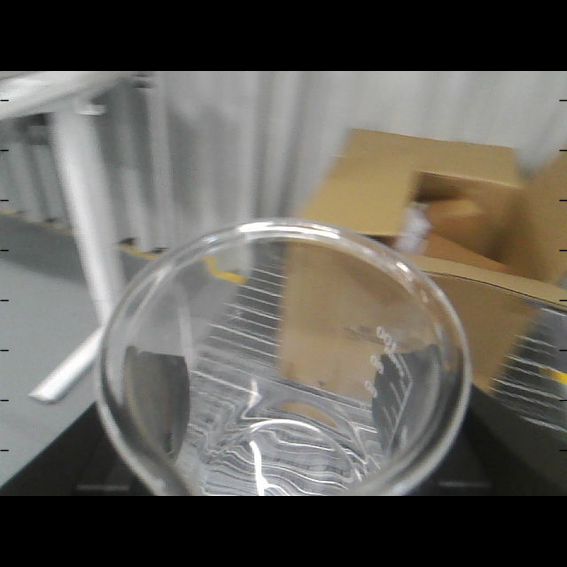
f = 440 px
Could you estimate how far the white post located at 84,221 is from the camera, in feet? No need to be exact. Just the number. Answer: 4
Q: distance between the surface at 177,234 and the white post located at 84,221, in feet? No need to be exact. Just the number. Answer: 2
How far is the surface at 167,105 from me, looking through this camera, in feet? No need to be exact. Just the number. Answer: 5
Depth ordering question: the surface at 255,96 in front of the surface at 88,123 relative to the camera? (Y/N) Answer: N.
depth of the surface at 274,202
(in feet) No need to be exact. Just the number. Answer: 5
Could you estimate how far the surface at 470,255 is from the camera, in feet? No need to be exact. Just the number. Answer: 4
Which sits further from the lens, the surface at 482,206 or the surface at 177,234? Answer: surface at 177,234
